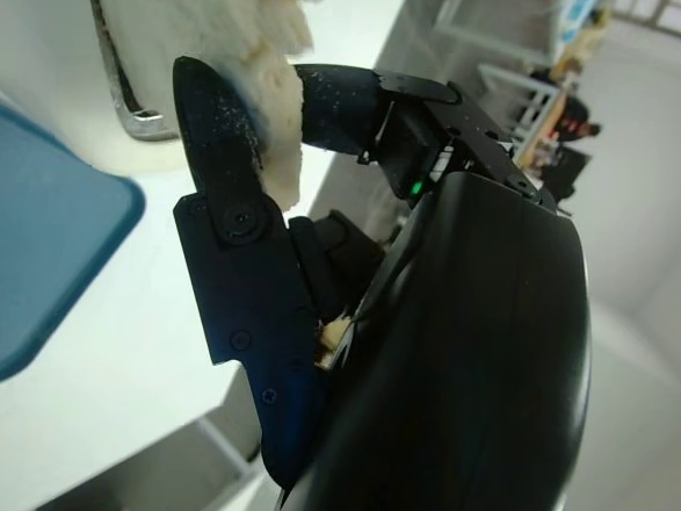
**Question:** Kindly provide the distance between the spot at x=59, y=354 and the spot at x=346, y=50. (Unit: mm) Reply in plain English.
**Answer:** From the spot at x=59, y=354 to the spot at x=346, y=50 it is 519mm.

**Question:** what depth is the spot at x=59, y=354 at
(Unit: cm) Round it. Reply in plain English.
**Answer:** The camera sees the spot at x=59, y=354 at a depth of 39cm.

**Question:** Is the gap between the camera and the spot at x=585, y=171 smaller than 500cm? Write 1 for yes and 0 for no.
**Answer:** 1

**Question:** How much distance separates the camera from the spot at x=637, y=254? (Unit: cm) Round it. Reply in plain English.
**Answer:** The spot at x=637, y=254 appears at a camera distance of 343cm.

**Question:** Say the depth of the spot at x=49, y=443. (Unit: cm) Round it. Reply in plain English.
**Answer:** From the viewpoint of this photo, the spot at x=49, y=443 is 45cm away.

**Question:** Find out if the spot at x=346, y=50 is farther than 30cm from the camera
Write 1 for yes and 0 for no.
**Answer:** 1

